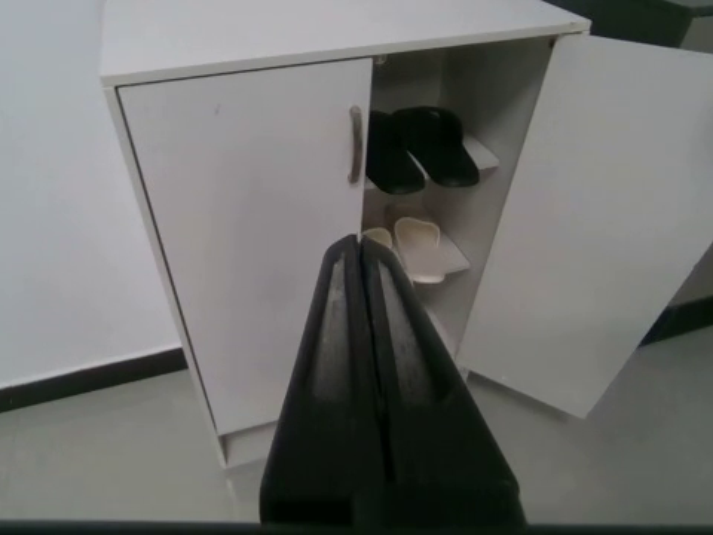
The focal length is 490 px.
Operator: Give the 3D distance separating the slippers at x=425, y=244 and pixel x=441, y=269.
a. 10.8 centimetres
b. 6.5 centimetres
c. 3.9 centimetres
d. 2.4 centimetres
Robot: b
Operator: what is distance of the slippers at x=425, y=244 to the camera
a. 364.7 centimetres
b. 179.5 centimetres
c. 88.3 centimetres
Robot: c
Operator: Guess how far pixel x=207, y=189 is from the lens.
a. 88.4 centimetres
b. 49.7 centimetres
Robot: b
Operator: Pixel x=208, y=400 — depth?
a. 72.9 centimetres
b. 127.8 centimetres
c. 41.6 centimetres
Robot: a
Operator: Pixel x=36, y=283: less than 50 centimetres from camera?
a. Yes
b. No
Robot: b
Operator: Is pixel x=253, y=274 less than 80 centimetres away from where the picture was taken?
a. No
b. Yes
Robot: b
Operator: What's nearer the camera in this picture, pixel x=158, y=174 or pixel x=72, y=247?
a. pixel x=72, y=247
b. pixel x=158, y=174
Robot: b
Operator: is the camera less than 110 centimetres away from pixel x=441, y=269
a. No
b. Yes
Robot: b
